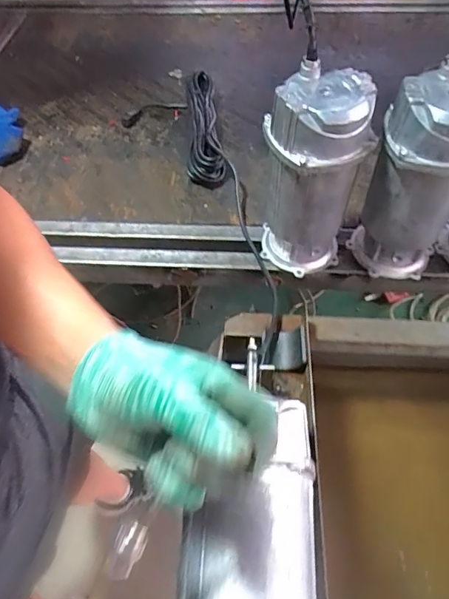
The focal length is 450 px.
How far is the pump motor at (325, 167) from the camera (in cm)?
64.9
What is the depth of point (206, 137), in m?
0.94
